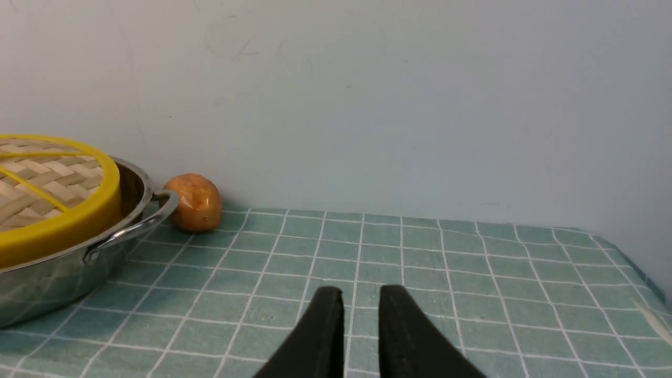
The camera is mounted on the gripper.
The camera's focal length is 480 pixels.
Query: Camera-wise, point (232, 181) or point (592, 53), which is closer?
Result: point (592, 53)
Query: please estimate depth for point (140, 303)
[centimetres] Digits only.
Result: 42.2
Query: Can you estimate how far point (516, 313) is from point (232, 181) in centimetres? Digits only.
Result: 35.7
